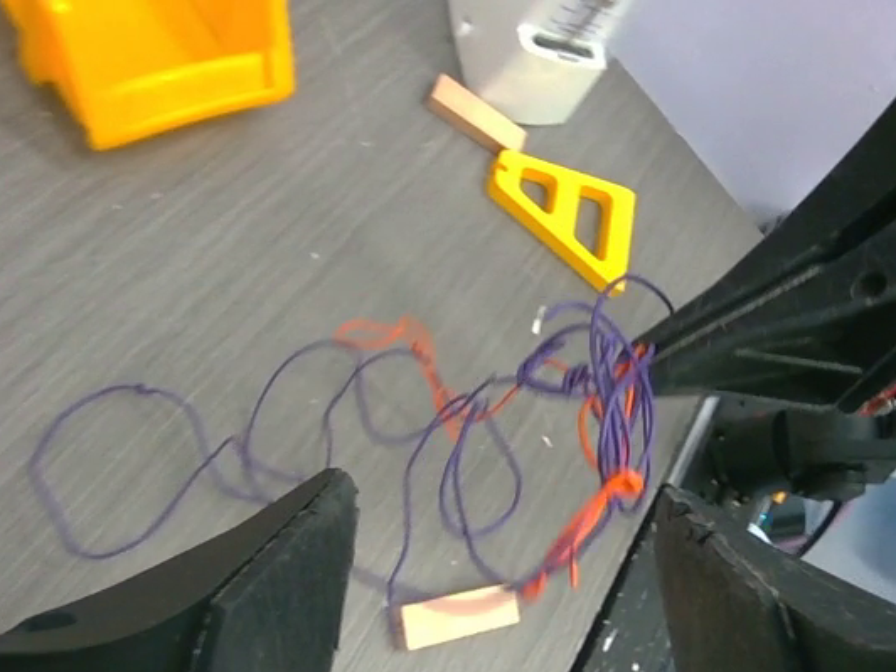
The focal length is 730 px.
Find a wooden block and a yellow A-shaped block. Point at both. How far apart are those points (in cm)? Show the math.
Wooden block: at (460, 108), depth ≈ 52.1 cm
Yellow A-shaped block: at (573, 186), depth ≈ 56.2 cm
Difference across the image ≈ 9.5 cm
Depth difference = 56.2 − 52.1 = 4.1 cm
Straight-line distance = √(difference across the image² + depth difference²) = √(9.5² + 4.1²) = 10.3 cm
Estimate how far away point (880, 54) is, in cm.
60.8
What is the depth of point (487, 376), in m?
0.492
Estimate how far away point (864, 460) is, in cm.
47.0
